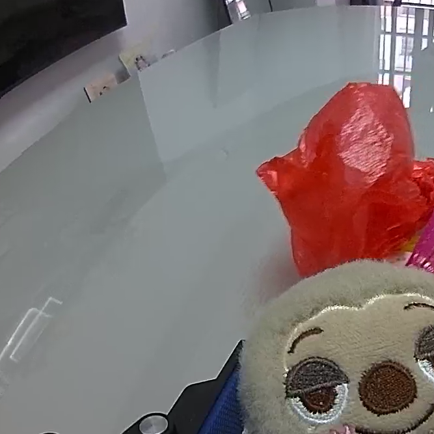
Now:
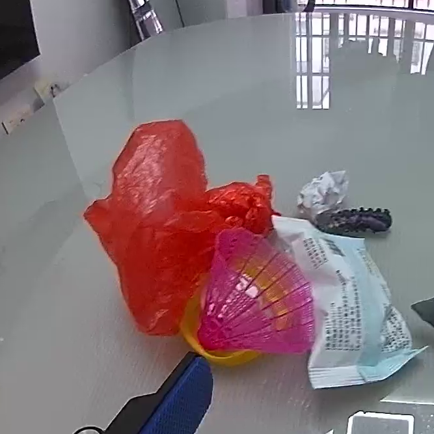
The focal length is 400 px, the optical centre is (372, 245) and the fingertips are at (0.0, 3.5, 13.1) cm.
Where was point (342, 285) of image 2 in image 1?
out of view
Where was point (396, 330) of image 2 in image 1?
out of view
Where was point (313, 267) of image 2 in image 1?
out of view
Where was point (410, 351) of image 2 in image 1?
out of view
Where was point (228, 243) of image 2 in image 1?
out of view
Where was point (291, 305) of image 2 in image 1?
out of view
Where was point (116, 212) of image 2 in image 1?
[310, 170]
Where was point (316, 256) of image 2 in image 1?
out of view
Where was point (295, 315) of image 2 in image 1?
out of view
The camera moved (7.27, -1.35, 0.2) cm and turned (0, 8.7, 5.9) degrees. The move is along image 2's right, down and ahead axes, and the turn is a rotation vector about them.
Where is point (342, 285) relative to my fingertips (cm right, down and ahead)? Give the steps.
Same point in image 1: out of view, so can't triangulate
Depth by eye ≈ 20.6 cm
Right of the camera = (x − centre x) × depth / focal length = (342 − 372) × 20.6 / 400 = -1.5 cm
Down from the camera = (y − centre y) × depth / focal length = (285 − 245) × 20.6 / 400 = 2.1 cm
From the fingertips = (right, down, depth) − fingertips = (-1.5, 2.1, 20.6) − (0.0, 3.5, 13.1) = (-1.5, -1.4, 7.5) cm
Is that point where the fingertips would close? no
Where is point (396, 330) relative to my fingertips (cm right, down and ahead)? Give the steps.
Same point in image 1: out of view, so can't triangulate
Depth by eye ≈ 21.9 cm
Right of the camera = (x − centre x) × depth / focal length = (396 − 372) × 21.9 / 400 = 1.3 cm
Down from the camera = (y − centre y) × depth / focal length = (330 − 245) × 21.9 / 400 = 4.7 cm
From the fingertips = (right, down, depth) − fingertips = (1.3, 4.7, 21.9) − (0.0, 3.5, 13.1) = (1.3, 1.2, 8.8) cm
Is that point where the fingertips would close? no
